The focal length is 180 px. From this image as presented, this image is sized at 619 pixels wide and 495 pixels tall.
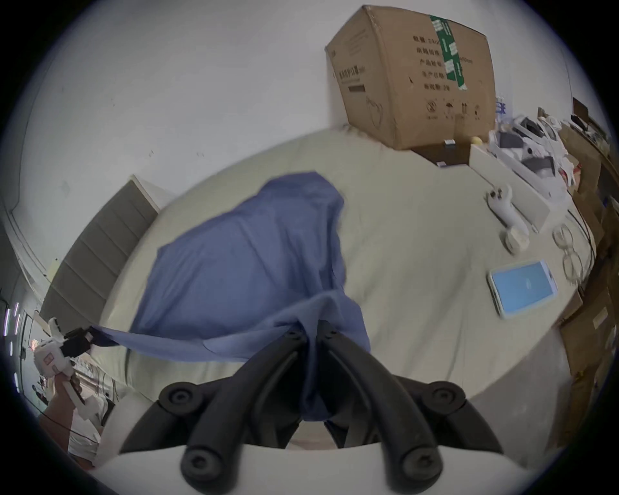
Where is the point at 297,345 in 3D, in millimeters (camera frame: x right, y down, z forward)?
(-6, 47, 80)

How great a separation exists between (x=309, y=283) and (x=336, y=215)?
0.159 meters

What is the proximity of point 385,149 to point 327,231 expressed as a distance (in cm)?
43.1

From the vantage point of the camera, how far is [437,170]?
37.5 centimetres

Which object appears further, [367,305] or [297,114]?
[297,114]

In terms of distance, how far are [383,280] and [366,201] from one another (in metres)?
0.191

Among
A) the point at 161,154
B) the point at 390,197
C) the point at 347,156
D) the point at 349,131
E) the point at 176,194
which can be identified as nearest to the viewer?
the point at 390,197

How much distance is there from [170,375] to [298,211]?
434 millimetres

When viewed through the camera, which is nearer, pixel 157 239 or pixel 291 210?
pixel 291 210

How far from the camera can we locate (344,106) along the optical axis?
0.849 m

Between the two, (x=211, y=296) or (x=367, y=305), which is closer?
(x=367, y=305)

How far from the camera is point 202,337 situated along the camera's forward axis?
0.255 meters

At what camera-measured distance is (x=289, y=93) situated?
775 millimetres

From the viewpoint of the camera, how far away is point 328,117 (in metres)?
0.895

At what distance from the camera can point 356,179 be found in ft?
1.429

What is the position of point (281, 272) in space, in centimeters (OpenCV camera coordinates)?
(-4.5, 3.9, 29.2)

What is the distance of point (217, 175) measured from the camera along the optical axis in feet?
3.195

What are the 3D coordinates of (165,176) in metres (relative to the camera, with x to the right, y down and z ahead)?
(-1.019, -0.509, 0.973)

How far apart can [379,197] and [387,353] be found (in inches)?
12.00

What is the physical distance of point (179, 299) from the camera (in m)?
0.338

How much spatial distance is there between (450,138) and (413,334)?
0.681 metres

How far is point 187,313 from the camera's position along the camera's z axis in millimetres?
305

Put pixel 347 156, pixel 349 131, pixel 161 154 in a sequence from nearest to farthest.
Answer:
pixel 347 156 → pixel 349 131 → pixel 161 154
